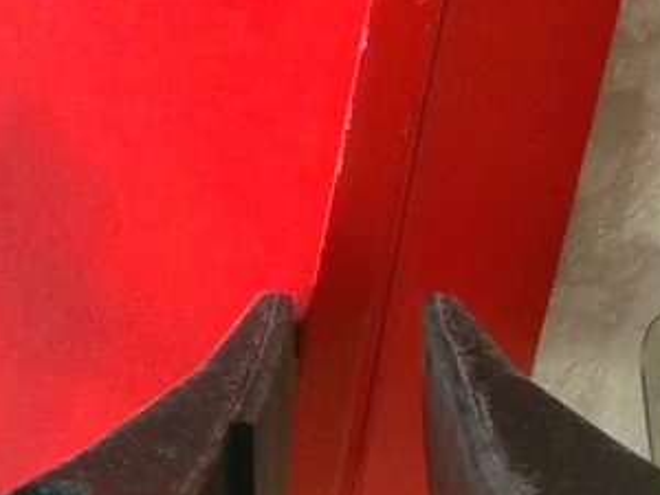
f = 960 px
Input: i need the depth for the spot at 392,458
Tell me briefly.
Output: Roughly 0.171 meters from the viewpoint.
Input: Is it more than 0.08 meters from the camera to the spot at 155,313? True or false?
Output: true
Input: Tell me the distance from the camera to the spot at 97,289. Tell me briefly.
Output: Roughly 0.195 meters.
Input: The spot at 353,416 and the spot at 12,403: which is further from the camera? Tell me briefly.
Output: Farther: the spot at 12,403
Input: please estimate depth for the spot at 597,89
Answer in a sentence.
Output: It's 0.194 meters away.
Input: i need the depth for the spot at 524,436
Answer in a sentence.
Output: Its depth is about 0.089 meters.
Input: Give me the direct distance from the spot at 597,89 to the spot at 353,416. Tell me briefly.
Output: Just about 0.087 meters.
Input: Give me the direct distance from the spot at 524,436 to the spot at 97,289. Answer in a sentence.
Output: I get 0.125 meters.
